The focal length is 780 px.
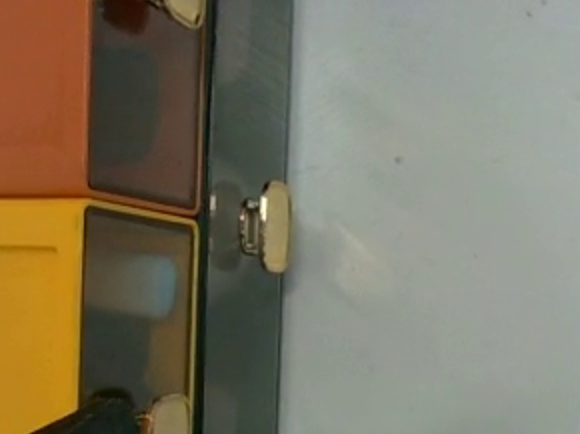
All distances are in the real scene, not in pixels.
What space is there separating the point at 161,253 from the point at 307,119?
0.436 ft

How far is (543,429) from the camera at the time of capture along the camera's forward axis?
0.328 m

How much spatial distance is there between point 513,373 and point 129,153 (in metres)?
0.188

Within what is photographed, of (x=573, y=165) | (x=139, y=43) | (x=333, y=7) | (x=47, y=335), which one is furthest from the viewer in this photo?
(x=333, y=7)

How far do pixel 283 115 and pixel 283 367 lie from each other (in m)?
0.120

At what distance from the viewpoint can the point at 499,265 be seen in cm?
34.6

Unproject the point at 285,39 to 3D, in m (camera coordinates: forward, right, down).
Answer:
(0.386, -0.001, -0.082)

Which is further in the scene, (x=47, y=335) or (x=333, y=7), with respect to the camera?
(x=333, y=7)

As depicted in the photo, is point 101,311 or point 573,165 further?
point 573,165

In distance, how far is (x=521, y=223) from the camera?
34.4cm

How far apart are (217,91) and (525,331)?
166 mm

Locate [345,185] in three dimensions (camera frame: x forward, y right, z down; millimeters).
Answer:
(380, 27, -15)

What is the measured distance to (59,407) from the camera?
24.3cm

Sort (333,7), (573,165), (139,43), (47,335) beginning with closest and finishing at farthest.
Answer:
1. (47,335)
2. (139,43)
3. (573,165)
4. (333,7)

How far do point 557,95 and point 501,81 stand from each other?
2.6cm

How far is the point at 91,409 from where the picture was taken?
0.139m

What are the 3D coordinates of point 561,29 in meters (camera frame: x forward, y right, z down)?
(0.349, 0.120, -0.083)

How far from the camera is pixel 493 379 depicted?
13.38 inches

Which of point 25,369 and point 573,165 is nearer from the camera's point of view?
point 25,369

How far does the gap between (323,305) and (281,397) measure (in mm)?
50

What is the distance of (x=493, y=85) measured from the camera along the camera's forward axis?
0.358 m

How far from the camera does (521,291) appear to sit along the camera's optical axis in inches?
13.40

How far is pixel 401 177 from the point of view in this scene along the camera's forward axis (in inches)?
14.56
